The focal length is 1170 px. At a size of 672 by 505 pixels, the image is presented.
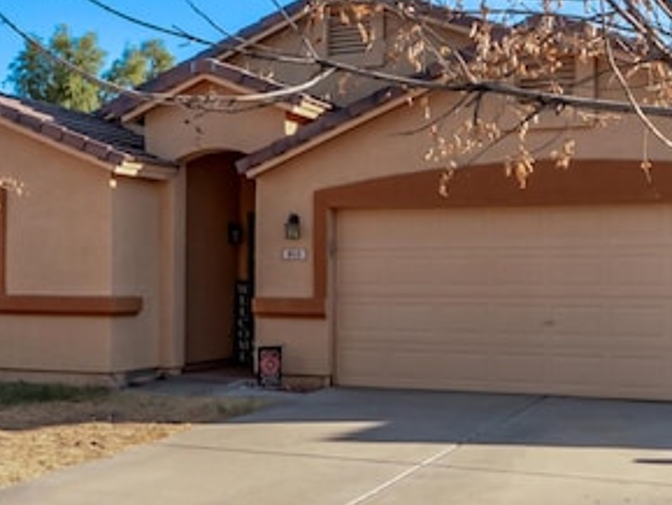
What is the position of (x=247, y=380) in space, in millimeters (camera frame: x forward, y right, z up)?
(14840, -1114, -1606)

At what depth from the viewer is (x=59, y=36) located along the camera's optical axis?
3771cm

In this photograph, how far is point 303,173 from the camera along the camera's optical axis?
14.6 metres

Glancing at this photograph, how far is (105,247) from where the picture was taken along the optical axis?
14.6 meters

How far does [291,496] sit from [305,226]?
666cm

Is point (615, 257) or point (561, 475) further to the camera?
point (615, 257)

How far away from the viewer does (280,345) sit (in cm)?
1456

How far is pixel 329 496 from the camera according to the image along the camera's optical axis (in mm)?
8134

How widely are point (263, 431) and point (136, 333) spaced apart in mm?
4611

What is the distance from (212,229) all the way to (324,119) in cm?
335

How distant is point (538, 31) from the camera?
5055 mm

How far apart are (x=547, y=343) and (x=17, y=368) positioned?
6835 millimetres

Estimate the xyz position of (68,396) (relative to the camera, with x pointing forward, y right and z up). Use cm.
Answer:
(1364, -310, -166)

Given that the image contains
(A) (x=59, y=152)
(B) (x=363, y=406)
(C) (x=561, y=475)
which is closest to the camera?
(C) (x=561, y=475)

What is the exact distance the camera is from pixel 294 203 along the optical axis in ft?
47.9

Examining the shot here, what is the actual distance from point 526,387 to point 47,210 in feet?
21.2

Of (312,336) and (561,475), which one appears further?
(312,336)

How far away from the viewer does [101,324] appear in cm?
1462

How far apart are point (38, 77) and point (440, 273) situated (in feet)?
86.2

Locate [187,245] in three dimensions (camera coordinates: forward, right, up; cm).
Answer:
(1609, -205, 10)

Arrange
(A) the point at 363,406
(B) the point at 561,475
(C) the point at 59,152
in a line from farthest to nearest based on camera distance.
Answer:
1. (C) the point at 59,152
2. (A) the point at 363,406
3. (B) the point at 561,475

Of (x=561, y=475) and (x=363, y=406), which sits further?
(x=363, y=406)

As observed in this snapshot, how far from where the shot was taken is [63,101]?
120ft
